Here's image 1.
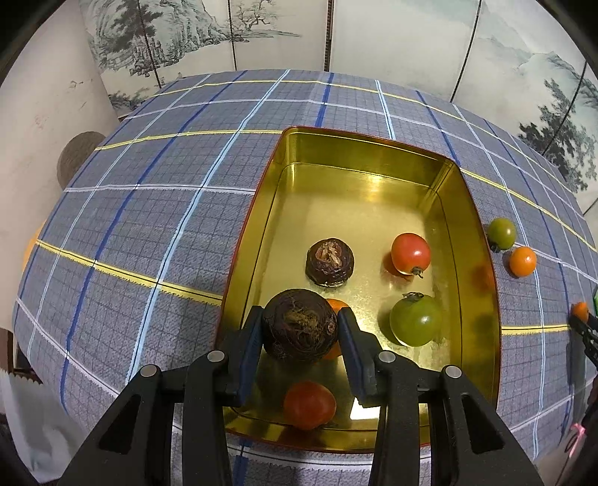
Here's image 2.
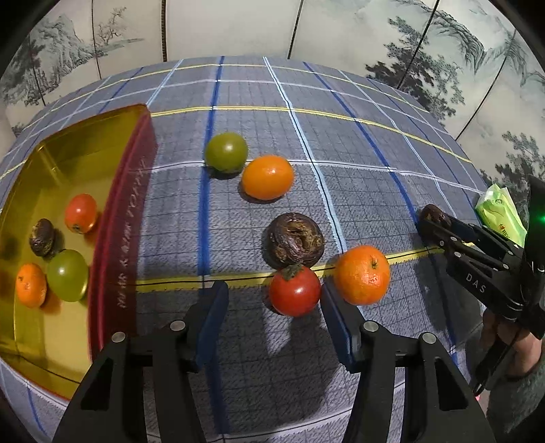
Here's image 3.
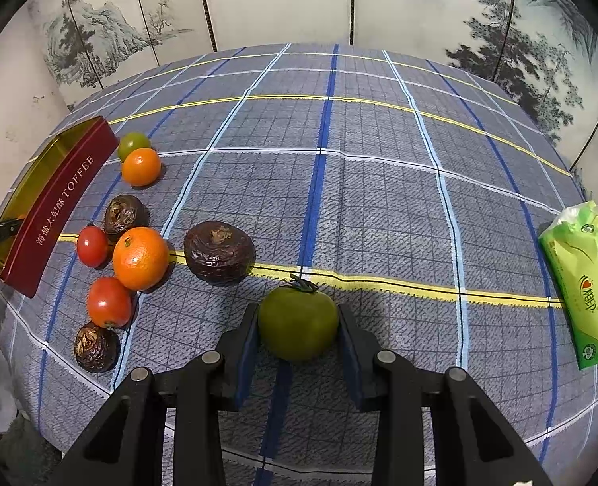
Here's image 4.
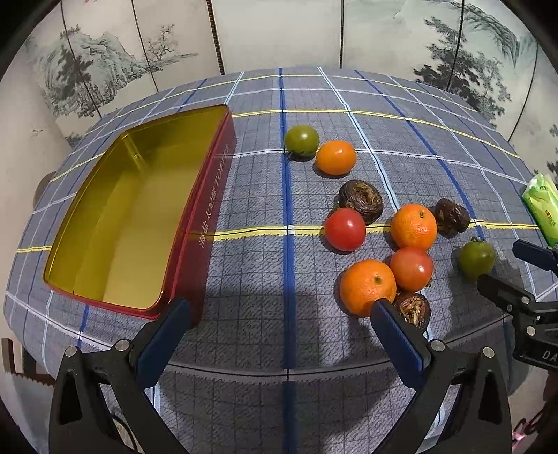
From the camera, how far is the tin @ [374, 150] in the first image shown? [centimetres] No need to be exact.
20
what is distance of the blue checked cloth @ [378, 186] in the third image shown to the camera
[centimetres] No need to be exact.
17
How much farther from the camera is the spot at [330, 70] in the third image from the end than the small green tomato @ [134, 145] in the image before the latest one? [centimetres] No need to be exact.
23
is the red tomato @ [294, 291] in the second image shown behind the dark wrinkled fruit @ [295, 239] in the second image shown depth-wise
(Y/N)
N.
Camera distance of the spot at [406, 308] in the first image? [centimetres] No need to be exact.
13
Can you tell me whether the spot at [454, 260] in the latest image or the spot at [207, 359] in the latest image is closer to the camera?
spot at [207, 359] in the latest image
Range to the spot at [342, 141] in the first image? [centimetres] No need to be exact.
20
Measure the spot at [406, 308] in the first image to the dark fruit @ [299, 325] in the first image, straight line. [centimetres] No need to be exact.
8
